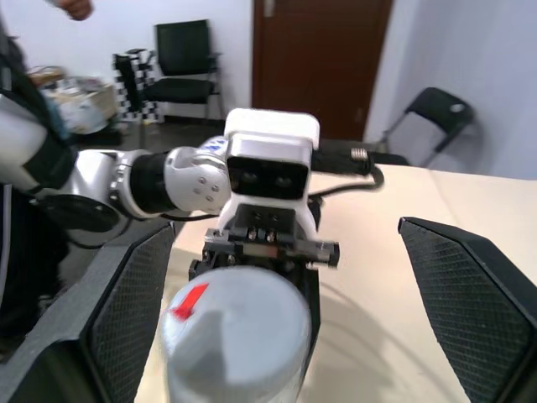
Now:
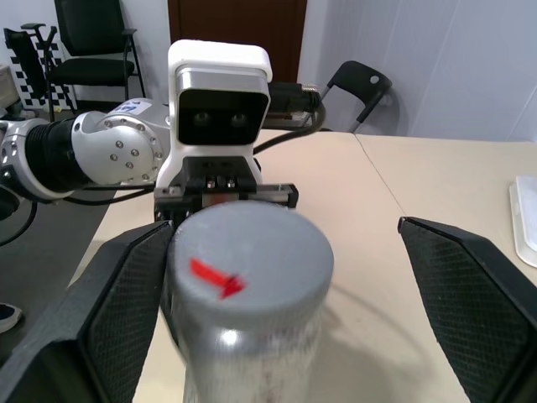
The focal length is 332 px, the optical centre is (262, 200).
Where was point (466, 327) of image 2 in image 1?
on the gripper
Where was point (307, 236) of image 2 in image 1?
moved
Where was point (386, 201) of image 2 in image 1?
hidden
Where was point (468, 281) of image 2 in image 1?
on the gripper
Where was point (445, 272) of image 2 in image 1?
on the gripper
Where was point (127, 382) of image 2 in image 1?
on the gripper
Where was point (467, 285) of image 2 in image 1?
on the gripper
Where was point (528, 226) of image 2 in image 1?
out of view
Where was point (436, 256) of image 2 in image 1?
on the gripper
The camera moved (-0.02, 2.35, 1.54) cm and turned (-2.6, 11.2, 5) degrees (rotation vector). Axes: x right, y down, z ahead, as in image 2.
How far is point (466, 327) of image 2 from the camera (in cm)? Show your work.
Match in image 1: it moves with the camera, so can't triangulate
Depth by eye ~ 7.1 cm
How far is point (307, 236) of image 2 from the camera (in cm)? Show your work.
Match in image 1: it moved, so can't triangulate
Depth by eye ~ 9.8 cm
